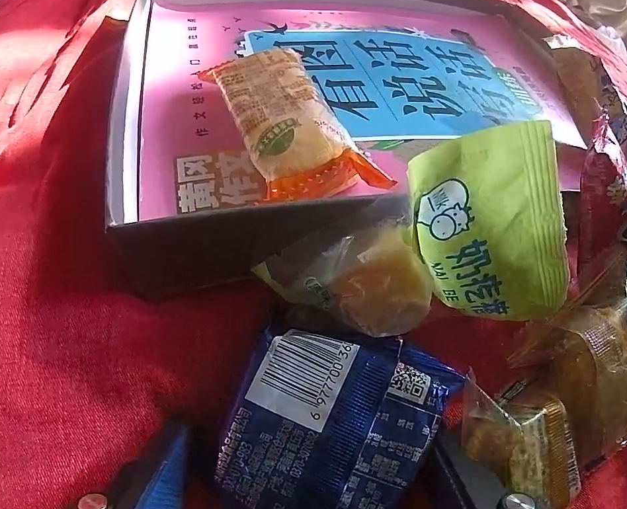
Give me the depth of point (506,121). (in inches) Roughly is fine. 8 in
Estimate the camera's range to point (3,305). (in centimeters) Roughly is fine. 10 cm
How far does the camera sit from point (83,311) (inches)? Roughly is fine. 4 in
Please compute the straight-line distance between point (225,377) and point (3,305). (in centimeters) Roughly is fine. 8 cm
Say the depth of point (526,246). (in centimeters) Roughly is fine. 10 cm
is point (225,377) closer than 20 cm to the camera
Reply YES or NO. YES
